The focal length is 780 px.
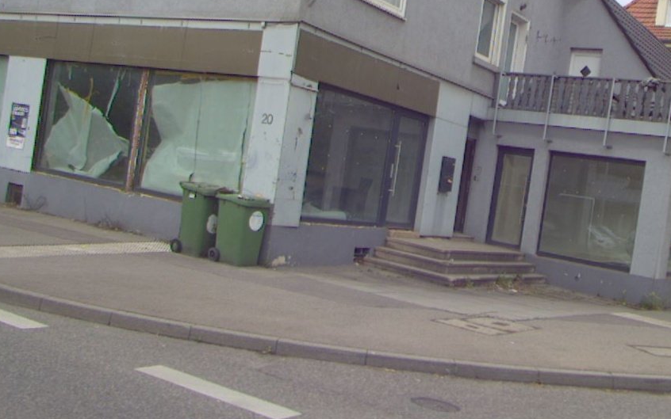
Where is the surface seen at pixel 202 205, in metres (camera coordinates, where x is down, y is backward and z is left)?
(-0.07, -12.04, 1.91)

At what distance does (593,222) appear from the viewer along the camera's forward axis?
18364 mm

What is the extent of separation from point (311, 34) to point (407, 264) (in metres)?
4.07

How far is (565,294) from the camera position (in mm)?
14190

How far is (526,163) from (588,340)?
331 inches

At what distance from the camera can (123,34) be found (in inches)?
573

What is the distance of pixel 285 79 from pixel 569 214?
959cm

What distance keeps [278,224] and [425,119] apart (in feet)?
14.4

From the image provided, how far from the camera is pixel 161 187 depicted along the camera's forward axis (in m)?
14.0

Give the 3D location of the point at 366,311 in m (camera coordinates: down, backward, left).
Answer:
(1.09, -8.74, -0.37)

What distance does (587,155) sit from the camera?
15.6 m

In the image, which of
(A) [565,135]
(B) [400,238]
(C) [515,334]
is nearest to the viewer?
(C) [515,334]

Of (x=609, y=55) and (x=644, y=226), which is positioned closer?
(x=644, y=226)

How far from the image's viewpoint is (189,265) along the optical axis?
11.0 meters

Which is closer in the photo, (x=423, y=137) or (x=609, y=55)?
(x=423, y=137)

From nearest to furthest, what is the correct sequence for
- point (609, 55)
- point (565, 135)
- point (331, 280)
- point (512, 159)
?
1. point (331, 280)
2. point (565, 135)
3. point (512, 159)
4. point (609, 55)

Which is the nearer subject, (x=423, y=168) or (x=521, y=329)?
(x=521, y=329)

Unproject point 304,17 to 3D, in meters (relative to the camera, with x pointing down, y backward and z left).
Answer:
(-2.82, -12.09, 0.45)

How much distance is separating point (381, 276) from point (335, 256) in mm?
1003

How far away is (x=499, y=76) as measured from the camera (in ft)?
54.9

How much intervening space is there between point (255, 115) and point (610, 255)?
9.90 m

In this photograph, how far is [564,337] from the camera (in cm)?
878

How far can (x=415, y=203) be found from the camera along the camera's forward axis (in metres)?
15.2
